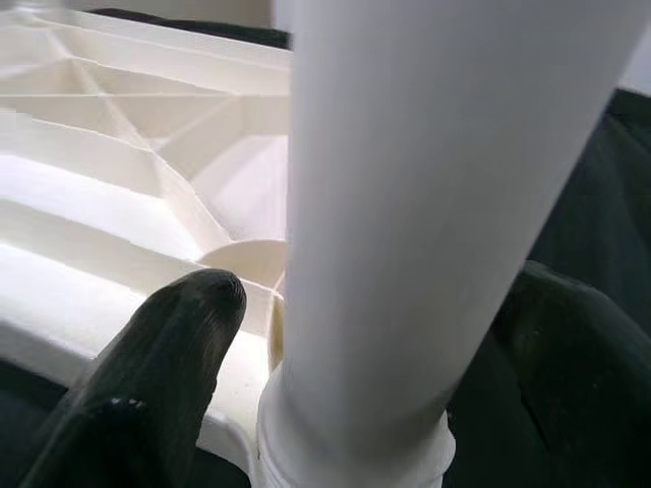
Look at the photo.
### How far would I have to move to get from the point at (x=166, y=351) to the point at (x=353, y=426) in a straight line? Report lengths in centimeters. Just the number.
3.4

### Guess how far the point at (x=353, y=426) is from the lens. Report lengths in centimeters. Just the number.
7.1

### Can you tell how far the point at (x=183, y=332) is from the camera? Report lengths in centimeters. Just the number.
6.9

### How far is it from the point at (x=183, y=332) over to the point at (x=283, y=380)? Report lengths in centimeters. Just the number.
2.1

### Not the pixel distance, the real one: how far is the point at (x=624, y=356) from the point at (x=392, y=406)? Report lengths in centimeters. Just the number.
3.6

### is the camera less than 10cm away from the point at (x=283, y=380)
Yes.

### Tell me how far into the scene the point at (x=392, y=406) sits, measured from the camera. Report lengths in centimeters. Just the number.
6.7

